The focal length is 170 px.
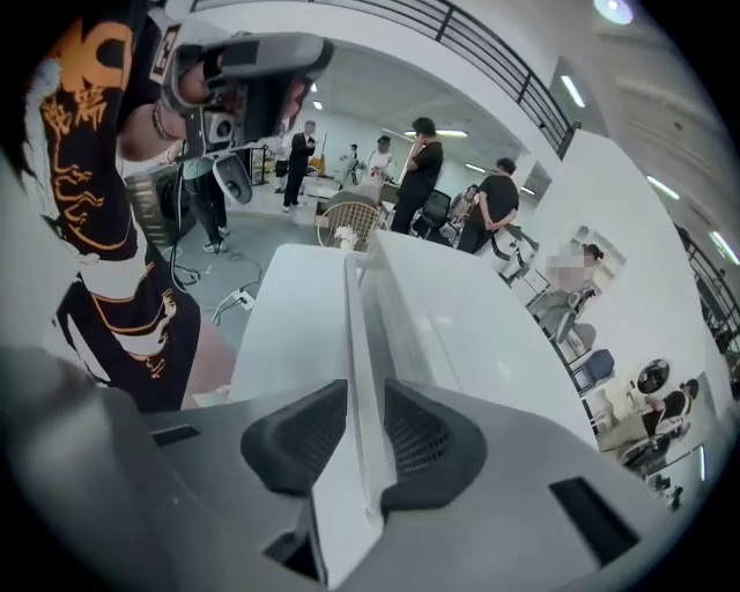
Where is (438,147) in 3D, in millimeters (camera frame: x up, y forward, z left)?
(1373, 1293, -654)

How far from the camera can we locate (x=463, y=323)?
173 millimetres

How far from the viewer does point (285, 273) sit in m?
0.516

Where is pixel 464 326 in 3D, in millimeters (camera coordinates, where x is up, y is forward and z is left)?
(-35, 169, -100)

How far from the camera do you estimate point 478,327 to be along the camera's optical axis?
0.570ft

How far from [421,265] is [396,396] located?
178mm

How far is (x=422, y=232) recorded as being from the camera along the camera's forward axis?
2.220m

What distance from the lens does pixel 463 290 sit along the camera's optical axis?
8.55 inches

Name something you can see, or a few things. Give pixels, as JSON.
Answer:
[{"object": "handle", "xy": [359, 347]}]

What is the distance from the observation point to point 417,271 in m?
0.217

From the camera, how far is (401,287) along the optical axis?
185mm

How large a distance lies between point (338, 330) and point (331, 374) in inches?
4.46

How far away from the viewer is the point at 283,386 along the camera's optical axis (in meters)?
0.301

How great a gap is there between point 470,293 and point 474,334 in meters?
0.075
